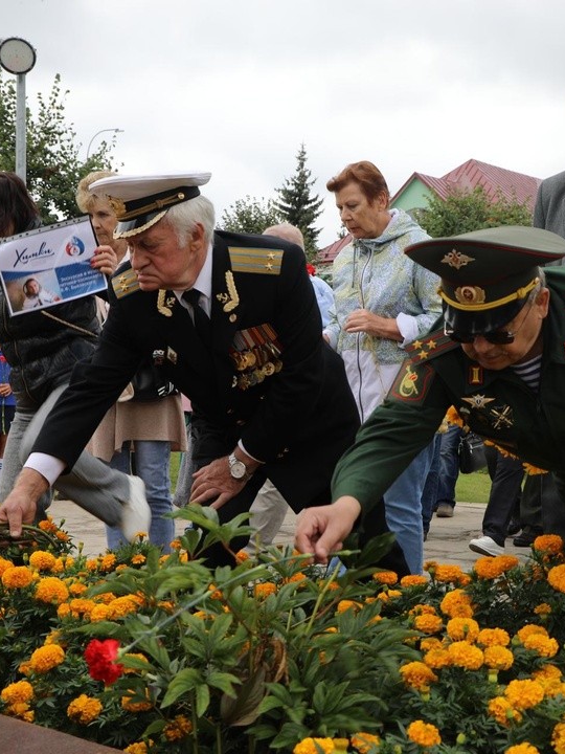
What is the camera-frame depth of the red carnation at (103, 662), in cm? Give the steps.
Opposite edges: (105, 639), (105, 685)
Real size across the line of sight ≈ 10.0 cm
Apparent size = 685 − 639 = 46 px
Focal length ≈ 1110 px
Depth = focal length × real size / apparent size = 1110 × 10.0 / 46 = 241.3 cm
